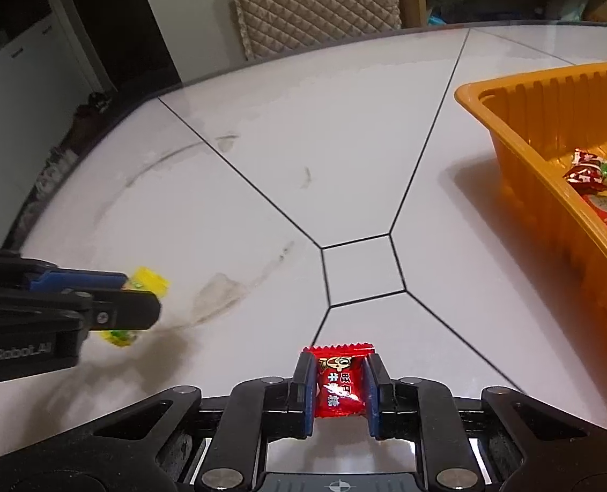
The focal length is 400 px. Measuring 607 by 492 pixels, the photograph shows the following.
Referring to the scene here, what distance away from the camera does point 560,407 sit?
0.157 metres

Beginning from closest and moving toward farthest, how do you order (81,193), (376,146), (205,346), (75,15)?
(205,346) → (376,146) → (81,193) → (75,15)

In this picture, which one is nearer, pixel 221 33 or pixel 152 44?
pixel 221 33

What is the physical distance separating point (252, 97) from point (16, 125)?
7.274ft

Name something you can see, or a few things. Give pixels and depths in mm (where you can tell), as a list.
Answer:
- red candy packet [339, 381]: 125 mm
- yellow packet [150, 284]: 198 mm
- orange tray [544, 154]

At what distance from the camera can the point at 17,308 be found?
0.352ft

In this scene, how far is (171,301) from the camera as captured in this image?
0.863 feet

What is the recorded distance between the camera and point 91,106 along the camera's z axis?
2502mm

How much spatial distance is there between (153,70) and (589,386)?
3080mm

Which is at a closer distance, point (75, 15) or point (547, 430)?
point (547, 430)

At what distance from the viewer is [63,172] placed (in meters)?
2.007

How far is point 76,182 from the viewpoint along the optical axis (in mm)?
422

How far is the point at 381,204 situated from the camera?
0.274 m

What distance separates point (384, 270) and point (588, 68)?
0.740 ft

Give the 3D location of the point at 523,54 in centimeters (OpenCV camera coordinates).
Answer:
(25.4, -23.3, 38.4)

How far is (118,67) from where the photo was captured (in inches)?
102.93

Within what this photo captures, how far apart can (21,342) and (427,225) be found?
231 millimetres

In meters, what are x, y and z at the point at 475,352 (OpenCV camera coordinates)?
(0.089, 0.055, 0.190)
